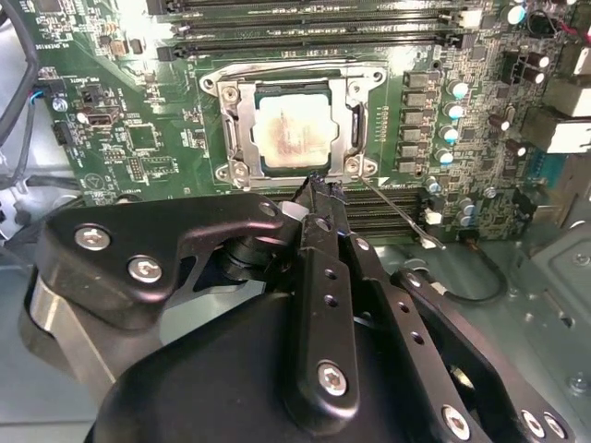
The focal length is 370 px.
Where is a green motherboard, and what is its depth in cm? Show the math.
Pixel: (179, 99)
Opposite edges: (54, 120), (523, 120)
Size in pixels = 523 − 54 = 469 px
Physical size ≈ 27.7 cm
Distance from the camera = focal length × physical size ÷ size in pixels = 370 × 27.7 ÷ 469 = 21.9 cm
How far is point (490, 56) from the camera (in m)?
0.197
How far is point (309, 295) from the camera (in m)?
0.081
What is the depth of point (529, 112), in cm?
21.1
